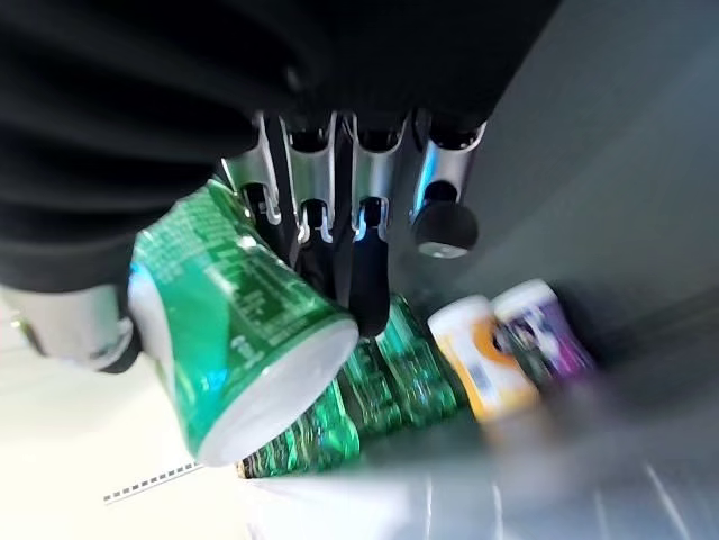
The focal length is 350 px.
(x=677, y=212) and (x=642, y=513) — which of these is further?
(x=677, y=212)

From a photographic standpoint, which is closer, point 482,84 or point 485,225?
point 482,84

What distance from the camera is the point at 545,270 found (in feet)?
1.001

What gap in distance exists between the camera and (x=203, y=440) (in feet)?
0.260

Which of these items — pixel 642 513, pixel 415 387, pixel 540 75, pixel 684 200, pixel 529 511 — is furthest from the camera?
pixel 415 387

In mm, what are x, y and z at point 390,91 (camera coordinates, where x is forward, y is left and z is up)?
(64, -9, 35)

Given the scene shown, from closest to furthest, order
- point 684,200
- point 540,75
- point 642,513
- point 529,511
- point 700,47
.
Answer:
point 642,513
point 529,511
point 700,47
point 684,200
point 540,75

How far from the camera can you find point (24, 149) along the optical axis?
0.045m

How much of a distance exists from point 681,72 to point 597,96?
0.048m

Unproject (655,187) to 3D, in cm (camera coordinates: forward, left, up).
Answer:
(21.7, -19.2, 6.1)

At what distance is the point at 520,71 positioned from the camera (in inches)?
10.88

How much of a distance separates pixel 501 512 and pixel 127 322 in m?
0.151

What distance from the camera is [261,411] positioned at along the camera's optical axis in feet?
0.293

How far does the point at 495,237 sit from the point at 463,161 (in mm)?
276

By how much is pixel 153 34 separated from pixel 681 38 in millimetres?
271

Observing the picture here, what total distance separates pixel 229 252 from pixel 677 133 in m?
0.256

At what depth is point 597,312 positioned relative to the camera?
273mm

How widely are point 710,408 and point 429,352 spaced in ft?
1.035

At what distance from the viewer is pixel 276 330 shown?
0.269 feet

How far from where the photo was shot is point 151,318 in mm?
91

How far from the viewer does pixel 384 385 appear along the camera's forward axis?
45.7 centimetres

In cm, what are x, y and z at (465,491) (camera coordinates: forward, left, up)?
(17.5, -6.1, -10.0)

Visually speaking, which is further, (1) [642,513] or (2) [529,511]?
(2) [529,511]
